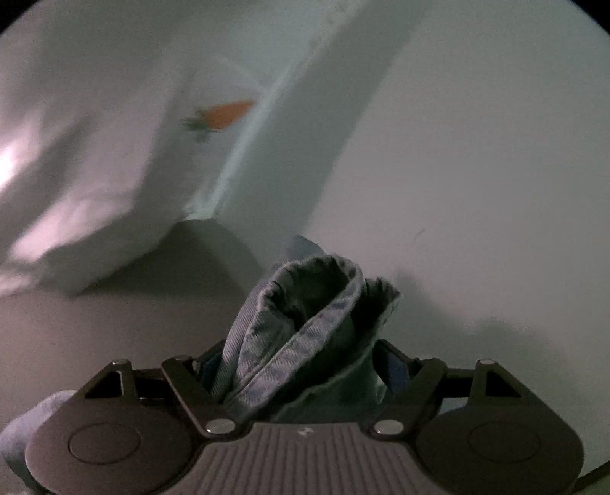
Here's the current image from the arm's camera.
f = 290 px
The actual distance between pixel (93, 146) and pixel (442, 43) is close to thirty centimetres.
Pixel (128, 232) lies at roughly twenty-five centimetres from the camera.
In this image, the depth of pixel (347, 135) is roughly twenty-four centimetres.
Given pixel (333, 37) and pixel (93, 146), the farther one from the lens is pixel (333, 37).
From the lens, pixel (491, 313) is about twenty-four centimetres away.
The distance separating pixel (153, 151) and pixel (347, 135) is roughly seventeen centimetres.
